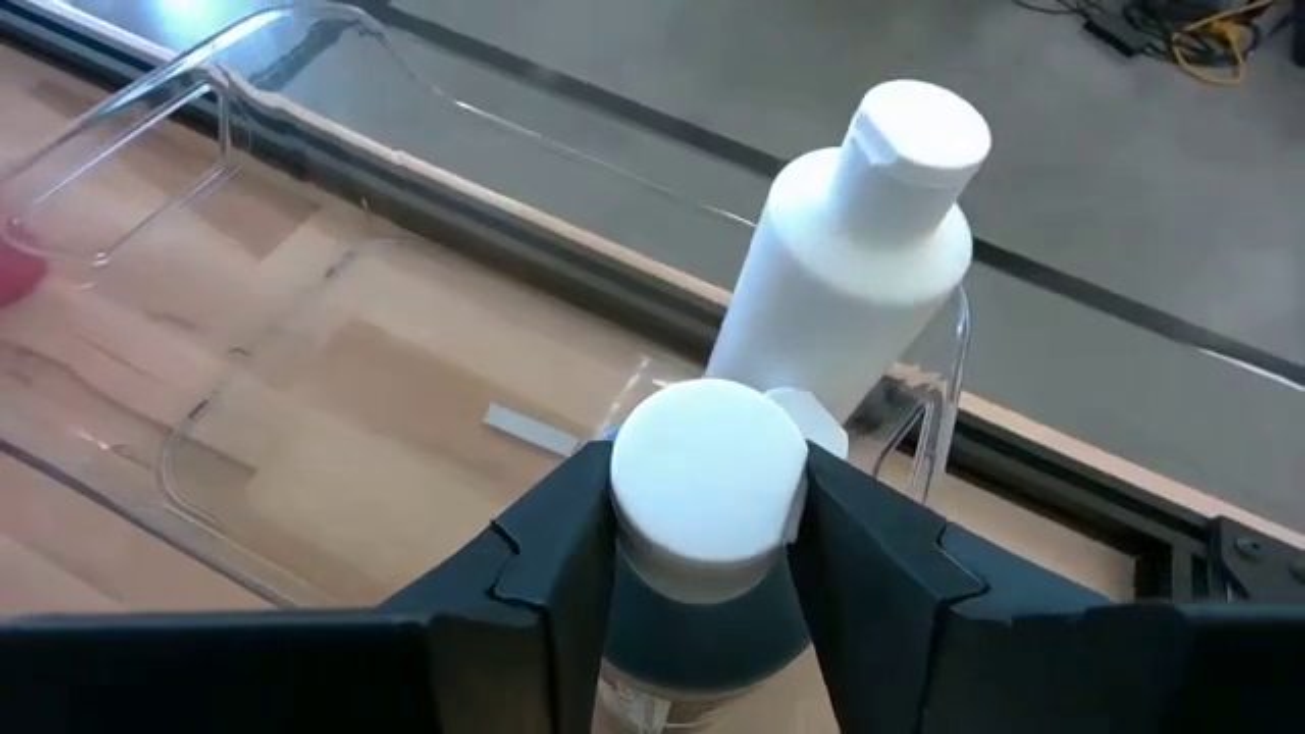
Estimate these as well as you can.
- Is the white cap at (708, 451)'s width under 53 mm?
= Yes
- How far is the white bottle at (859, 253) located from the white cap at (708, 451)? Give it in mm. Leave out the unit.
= 72
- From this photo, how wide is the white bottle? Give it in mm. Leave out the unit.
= 46
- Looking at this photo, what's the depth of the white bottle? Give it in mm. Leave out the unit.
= 143
